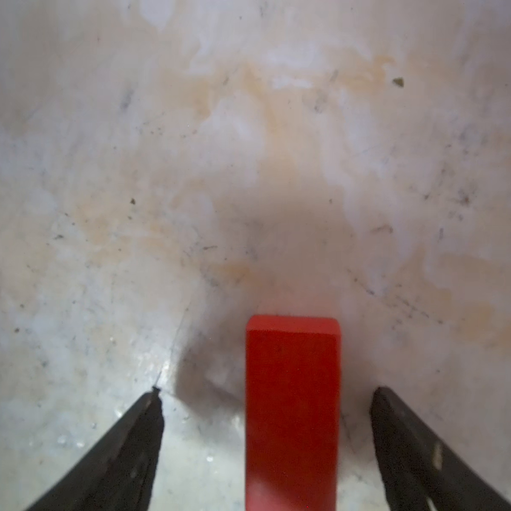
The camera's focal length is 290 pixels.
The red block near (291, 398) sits 13 millimeters from the gripper's fingertips.
